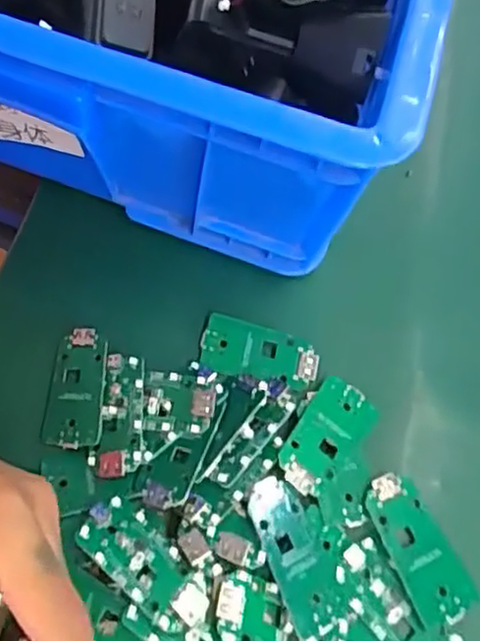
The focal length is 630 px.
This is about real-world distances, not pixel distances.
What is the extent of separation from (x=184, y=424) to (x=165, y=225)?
0.384 feet

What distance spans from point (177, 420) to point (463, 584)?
152mm

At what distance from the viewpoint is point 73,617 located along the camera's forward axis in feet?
0.71

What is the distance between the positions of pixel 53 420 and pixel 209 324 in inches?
3.98

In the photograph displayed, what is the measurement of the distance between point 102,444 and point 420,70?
0.778 feet

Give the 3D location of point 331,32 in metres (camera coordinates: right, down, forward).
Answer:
(0.044, -0.137, 0.292)

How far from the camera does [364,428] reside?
0.36 metres

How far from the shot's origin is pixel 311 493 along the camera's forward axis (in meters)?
0.34

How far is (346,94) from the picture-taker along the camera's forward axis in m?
0.31

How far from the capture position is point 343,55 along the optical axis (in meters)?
0.30

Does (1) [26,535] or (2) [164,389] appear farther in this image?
(2) [164,389]

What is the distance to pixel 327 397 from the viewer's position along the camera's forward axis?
0.36 m

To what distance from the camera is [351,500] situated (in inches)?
13.68

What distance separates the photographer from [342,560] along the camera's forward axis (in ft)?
1.11

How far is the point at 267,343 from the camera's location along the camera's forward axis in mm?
371

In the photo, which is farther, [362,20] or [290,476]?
[290,476]

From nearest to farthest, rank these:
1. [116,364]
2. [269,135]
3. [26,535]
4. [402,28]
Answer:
[26,535], [269,135], [402,28], [116,364]

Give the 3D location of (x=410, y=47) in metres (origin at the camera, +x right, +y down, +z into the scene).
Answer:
(0.075, -0.122, 0.278)

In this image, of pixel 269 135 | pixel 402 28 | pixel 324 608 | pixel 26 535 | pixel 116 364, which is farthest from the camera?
pixel 116 364

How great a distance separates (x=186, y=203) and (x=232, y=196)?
3.7 centimetres

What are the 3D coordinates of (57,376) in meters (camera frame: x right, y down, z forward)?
(-0.104, 0.030, 0.355)

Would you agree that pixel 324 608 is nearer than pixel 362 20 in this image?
No
